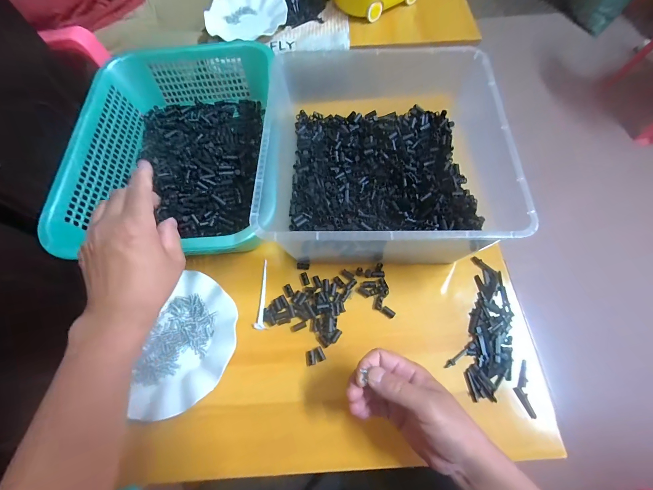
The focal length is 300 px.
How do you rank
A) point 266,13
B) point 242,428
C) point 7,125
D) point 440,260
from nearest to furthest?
point 242,428 → point 440,260 → point 7,125 → point 266,13

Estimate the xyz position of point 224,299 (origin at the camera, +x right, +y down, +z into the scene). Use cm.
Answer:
(-14.2, 7.6, 41.1)

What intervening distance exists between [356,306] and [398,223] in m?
0.135

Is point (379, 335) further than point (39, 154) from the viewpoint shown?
No

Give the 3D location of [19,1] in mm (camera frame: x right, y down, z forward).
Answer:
(-710, -562, 683)

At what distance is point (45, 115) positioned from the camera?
0.610 meters

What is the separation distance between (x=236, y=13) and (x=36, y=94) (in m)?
0.454

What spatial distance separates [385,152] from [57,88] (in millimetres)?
724

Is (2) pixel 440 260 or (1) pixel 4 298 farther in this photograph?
(1) pixel 4 298

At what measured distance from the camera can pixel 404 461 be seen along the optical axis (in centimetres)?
33.7

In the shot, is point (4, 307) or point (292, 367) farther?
point (4, 307)

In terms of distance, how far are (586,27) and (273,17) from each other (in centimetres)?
156.8

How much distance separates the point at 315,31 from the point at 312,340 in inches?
26.02

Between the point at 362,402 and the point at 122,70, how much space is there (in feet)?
2.083

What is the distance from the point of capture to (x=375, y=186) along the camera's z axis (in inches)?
18.44

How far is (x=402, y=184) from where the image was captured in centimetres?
45.9

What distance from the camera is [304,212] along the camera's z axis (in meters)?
0.436

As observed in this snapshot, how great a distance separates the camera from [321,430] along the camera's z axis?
358 mm

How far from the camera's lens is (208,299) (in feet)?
1.364

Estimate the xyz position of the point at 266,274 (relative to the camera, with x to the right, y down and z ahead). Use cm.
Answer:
(-8.9, 4.4, 43.9)

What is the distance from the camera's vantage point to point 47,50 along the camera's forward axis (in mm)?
636

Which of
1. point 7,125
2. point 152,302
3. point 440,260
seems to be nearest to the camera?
point 152,302

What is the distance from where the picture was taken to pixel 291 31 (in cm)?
65.8
